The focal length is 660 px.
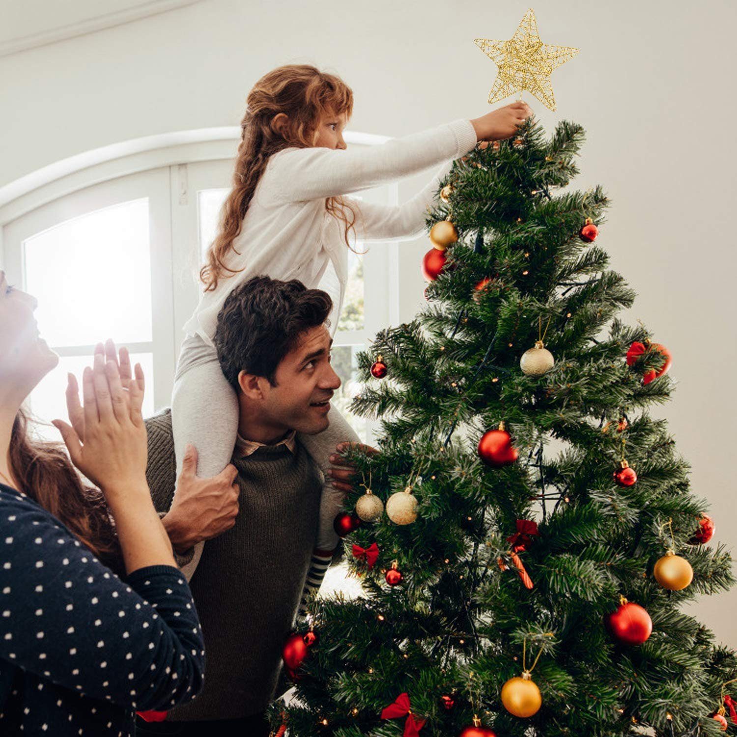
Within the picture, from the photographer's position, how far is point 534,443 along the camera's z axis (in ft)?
3.15

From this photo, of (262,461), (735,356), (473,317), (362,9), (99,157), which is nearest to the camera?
(473,317)

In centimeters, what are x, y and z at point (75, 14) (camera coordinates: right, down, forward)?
(-103, -125, 234)

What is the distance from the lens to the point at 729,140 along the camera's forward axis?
173 centimetres

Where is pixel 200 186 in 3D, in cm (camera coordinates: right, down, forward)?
(-62, -67, 243)

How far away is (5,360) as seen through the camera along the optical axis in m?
0.87

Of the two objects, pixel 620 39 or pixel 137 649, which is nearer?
pixel 137 649

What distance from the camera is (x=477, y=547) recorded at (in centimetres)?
110

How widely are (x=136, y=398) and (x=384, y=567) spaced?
0.49 meters

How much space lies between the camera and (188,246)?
2455 millimetres

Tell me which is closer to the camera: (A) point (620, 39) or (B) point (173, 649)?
(B) point (173, 649)

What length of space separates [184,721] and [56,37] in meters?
2.32

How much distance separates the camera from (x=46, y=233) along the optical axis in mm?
2725

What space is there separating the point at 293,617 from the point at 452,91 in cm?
151

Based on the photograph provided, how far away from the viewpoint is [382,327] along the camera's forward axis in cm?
225

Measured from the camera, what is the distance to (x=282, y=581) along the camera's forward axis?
4.65 feet

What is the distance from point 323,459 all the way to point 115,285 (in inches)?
63.8

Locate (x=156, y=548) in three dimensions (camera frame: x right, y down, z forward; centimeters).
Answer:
(-29, 24, 90)

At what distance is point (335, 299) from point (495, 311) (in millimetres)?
625

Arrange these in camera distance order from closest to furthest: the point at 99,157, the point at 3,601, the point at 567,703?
1. the point at 3,601
2. the point at 567,703
3. the point at 99,157

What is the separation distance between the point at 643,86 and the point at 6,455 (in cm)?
176

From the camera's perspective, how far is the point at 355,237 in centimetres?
160

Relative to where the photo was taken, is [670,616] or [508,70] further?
[508,70]
